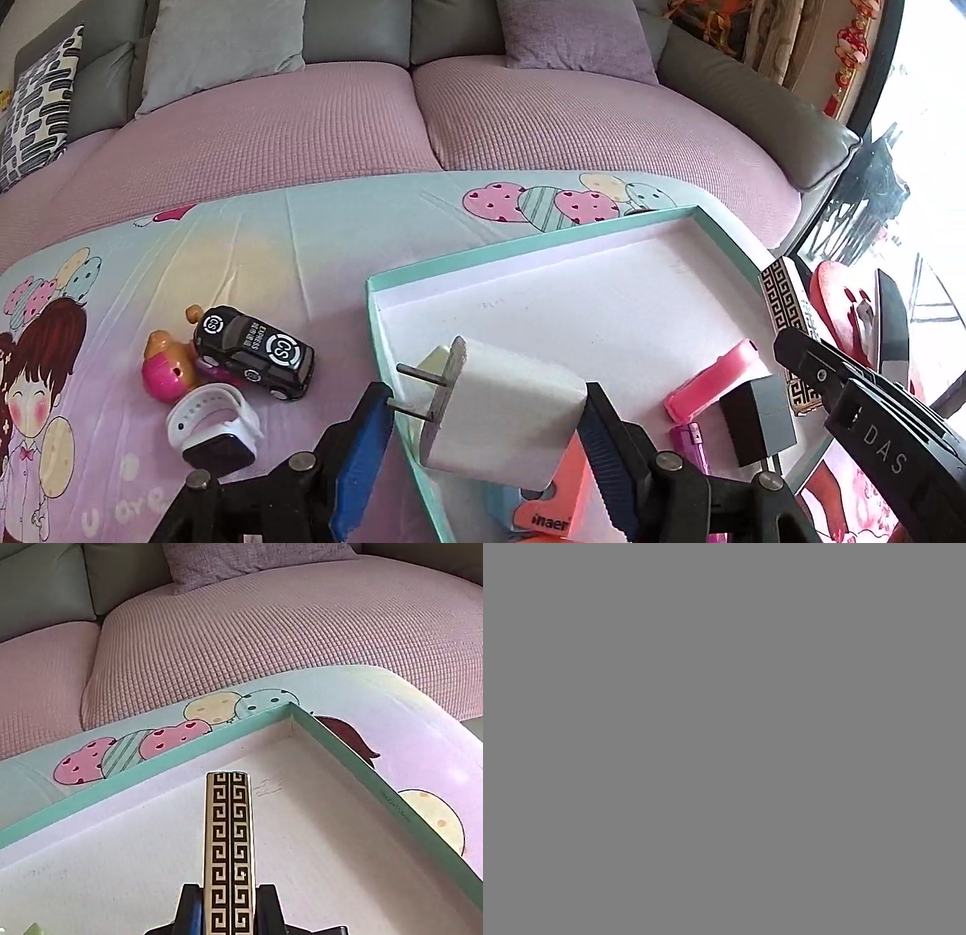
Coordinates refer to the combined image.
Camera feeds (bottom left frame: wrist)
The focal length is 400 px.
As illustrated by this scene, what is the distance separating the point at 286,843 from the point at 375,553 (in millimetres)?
947

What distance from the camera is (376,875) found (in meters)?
0.199

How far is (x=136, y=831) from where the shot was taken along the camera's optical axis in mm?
252

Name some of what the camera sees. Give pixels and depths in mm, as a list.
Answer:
- patterned bar (229,854): 115 mm

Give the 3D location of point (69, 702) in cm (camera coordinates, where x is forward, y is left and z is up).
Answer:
(50.7, 23.4, 5.5)

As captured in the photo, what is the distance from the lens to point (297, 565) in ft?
2.538

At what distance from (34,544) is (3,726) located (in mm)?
643

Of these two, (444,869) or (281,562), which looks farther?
(281,562)

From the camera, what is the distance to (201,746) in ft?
0.899

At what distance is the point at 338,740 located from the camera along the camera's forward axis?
0.250m

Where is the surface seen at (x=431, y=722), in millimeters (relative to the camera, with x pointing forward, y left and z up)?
(312, -163, 18)

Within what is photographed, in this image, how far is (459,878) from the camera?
0.170 m

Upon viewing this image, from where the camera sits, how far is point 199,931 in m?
0.096

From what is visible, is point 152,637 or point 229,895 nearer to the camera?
point 229,895

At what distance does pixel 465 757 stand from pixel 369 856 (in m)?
0.127

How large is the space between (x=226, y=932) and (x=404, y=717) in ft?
0.904

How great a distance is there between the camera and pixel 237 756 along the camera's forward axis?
288mm

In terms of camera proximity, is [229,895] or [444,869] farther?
[444,869]
